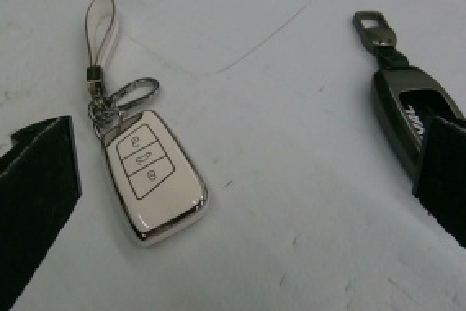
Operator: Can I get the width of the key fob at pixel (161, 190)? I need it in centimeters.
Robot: about 3.7cm
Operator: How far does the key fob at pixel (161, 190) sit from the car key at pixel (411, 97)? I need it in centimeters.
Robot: about 14.8cm
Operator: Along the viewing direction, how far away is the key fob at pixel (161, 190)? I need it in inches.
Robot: about 6.6in
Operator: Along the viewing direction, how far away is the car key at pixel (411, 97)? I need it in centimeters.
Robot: about 20.1cm
